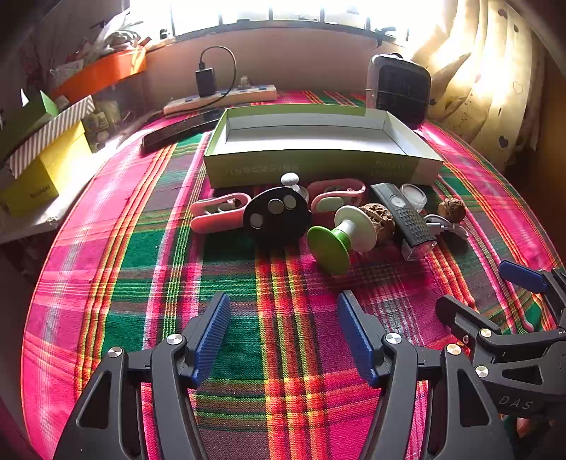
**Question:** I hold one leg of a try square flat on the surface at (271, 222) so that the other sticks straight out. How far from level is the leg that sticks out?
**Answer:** 54 degrees

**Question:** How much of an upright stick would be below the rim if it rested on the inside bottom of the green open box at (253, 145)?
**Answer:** 1.3 inches

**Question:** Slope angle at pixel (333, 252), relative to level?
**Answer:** 85 degrees

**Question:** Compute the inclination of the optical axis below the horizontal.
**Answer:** 48 degrees

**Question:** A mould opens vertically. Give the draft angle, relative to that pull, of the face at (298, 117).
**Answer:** 4 degrees

